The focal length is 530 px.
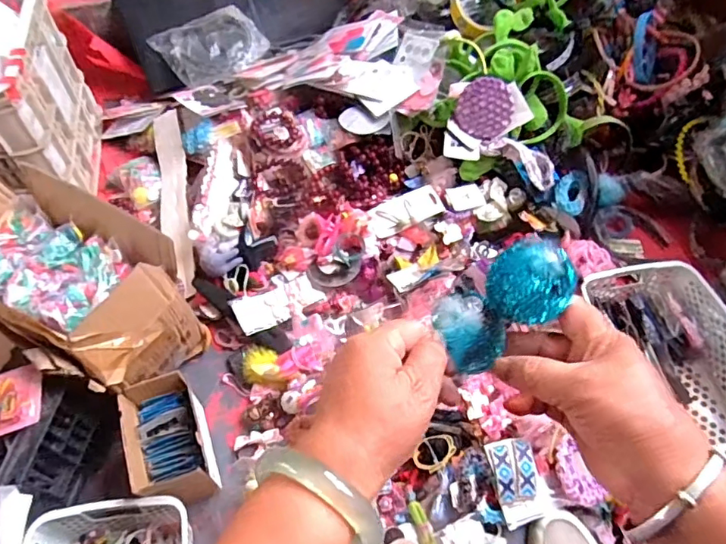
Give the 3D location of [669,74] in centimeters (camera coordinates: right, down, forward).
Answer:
(58.9, -37.9, 102.1)

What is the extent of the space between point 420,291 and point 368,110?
0.37m

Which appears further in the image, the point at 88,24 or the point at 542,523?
the point at 88,24

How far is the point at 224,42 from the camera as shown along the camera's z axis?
1127 millimetres

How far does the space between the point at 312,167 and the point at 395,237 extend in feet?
0.64

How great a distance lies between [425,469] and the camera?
0.73 metres

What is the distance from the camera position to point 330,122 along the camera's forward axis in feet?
3.32

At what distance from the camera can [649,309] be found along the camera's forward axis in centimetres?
87.1

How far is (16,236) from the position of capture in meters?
0.73

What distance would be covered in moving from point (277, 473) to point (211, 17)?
1143 mm

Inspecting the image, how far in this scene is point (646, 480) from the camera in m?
0.27

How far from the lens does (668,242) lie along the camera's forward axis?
1.02 meters

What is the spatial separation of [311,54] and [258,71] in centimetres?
11.3

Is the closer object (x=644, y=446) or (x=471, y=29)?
(x=644, y=446)

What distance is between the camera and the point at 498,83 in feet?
2.95

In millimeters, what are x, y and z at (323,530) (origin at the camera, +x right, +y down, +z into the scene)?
(-18, 120, 245)

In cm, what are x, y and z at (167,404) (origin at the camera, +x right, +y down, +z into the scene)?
(-27.0, 18.3, 73.5)

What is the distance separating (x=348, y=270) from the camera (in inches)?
36.04

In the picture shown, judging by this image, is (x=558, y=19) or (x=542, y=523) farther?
(x=558, y=19)

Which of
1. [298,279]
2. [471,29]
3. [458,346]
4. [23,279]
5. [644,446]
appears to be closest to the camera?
[644,446]

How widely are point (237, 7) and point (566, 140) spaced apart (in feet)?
2.48

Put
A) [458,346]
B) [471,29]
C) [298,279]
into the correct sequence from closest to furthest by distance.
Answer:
[458,346] < [298,279] < [471,29]

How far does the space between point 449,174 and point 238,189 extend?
0.38 metres
